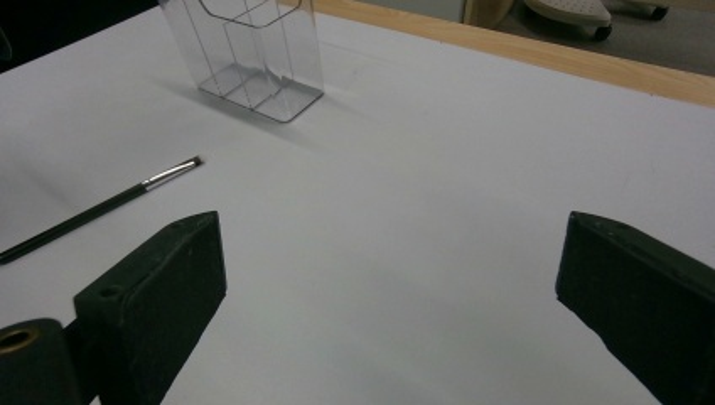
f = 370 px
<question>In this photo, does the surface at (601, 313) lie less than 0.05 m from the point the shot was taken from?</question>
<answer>No</answer>
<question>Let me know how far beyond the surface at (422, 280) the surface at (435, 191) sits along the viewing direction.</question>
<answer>0.045 m</answer>
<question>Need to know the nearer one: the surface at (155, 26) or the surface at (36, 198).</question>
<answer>The surface at (36, 198)</answer>
